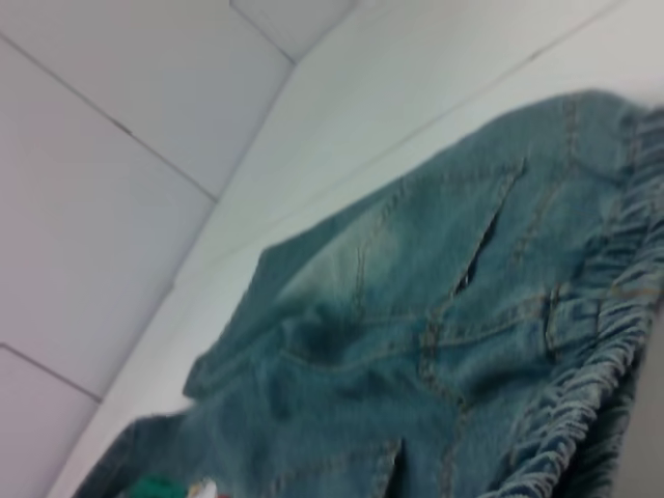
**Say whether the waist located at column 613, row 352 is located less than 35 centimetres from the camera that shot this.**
Yep.

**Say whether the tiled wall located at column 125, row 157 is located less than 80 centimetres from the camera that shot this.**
Nope.

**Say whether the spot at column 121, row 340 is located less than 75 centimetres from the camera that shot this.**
Nope.

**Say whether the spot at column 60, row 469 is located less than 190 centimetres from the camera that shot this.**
Yep.

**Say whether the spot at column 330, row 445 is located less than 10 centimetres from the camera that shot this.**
Nope.

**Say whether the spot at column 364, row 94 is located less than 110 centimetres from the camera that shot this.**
Yep.

